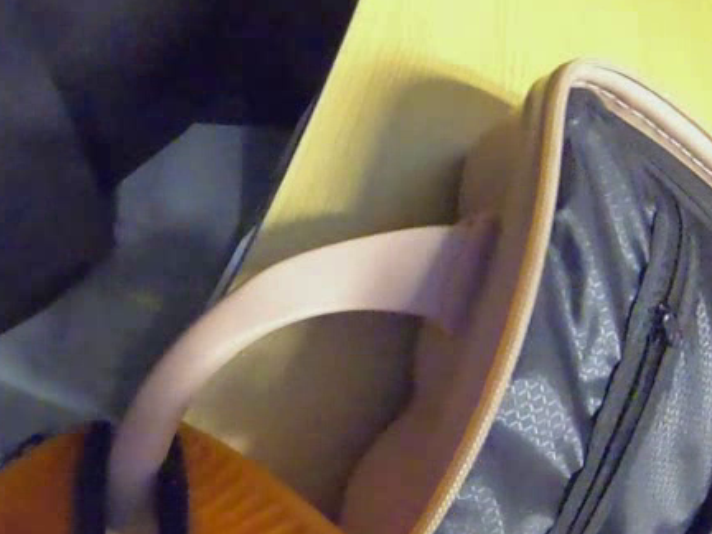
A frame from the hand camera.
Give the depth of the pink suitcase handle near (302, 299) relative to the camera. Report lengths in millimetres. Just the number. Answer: 134
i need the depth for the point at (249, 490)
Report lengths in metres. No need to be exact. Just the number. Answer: 0.11
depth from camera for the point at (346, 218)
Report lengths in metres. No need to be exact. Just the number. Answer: 0.19
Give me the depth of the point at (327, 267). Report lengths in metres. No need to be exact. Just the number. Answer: 0.14
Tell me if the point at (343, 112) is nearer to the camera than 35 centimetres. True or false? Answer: True
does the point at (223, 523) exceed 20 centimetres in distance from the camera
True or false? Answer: False
